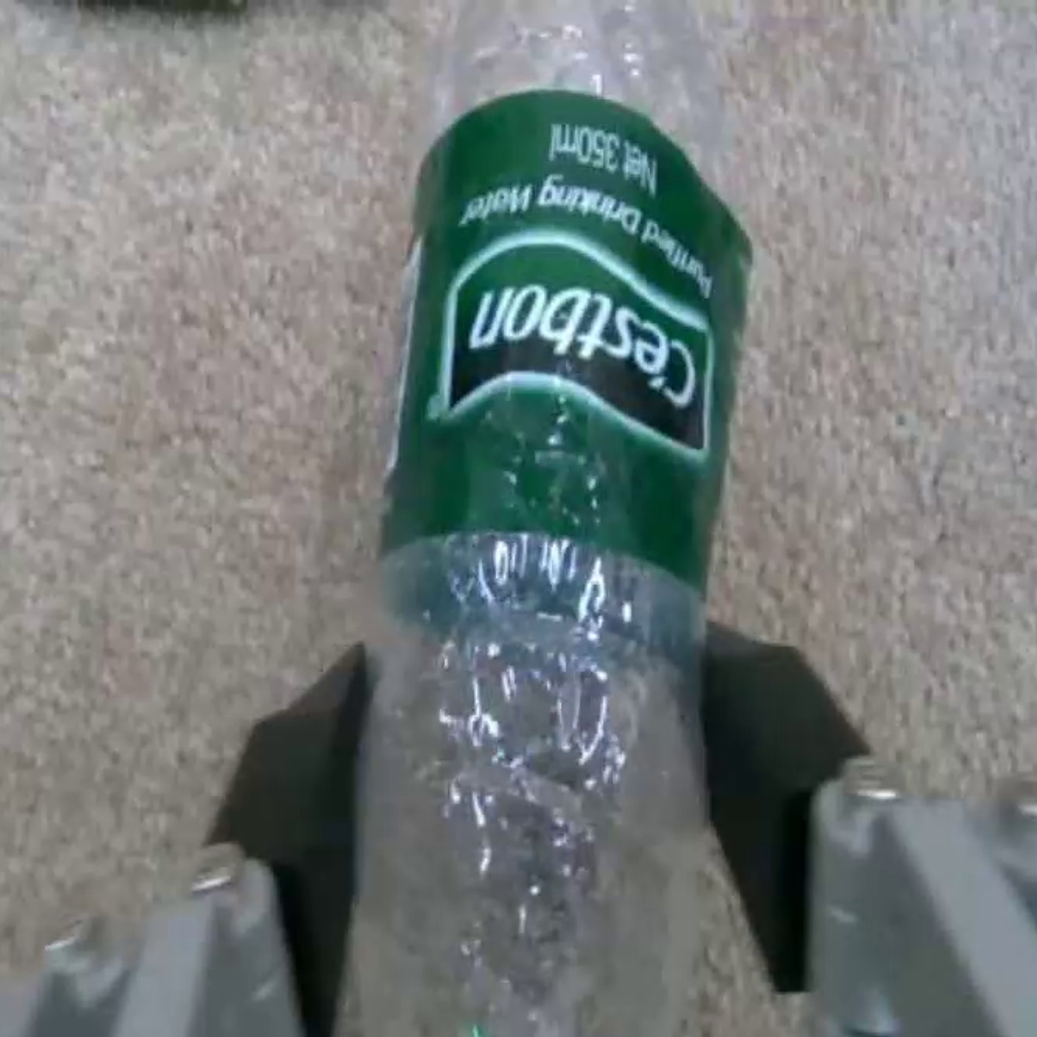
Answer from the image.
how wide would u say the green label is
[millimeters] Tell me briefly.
The green label: about 48 millimeters.

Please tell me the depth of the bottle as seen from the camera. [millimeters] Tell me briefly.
Close to 91 millimeters.

